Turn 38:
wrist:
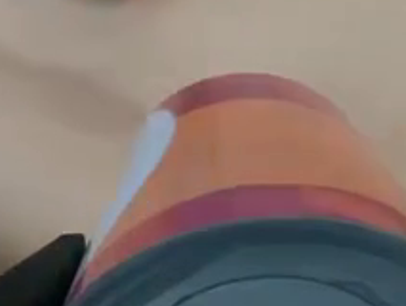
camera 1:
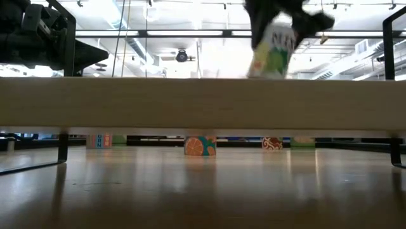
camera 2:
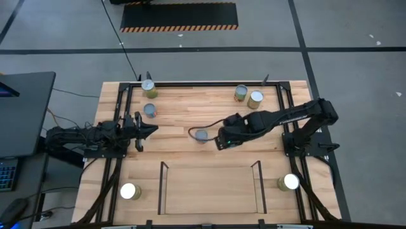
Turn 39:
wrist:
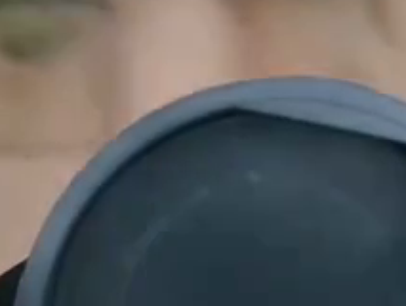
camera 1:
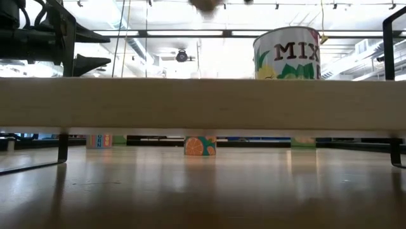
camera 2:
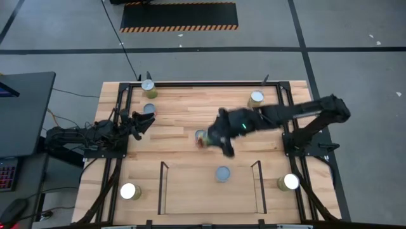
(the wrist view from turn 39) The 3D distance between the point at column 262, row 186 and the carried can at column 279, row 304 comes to 0.6 inches.
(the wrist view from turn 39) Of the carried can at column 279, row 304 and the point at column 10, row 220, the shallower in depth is the carried can at column 279, row 304.
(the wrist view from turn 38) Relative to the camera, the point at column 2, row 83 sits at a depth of 12.0 inches.
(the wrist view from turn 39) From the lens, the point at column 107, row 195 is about 3.3 inches away.
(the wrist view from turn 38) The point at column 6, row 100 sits 12.0 inches from the camera.
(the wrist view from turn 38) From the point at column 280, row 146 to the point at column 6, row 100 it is 9.4 inches.
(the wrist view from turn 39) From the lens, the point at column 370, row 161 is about 3.4 inches away.
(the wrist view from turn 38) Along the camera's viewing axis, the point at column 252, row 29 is 10.9 inches out.
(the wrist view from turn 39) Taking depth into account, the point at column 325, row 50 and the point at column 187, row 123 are 18.5 inches apart.
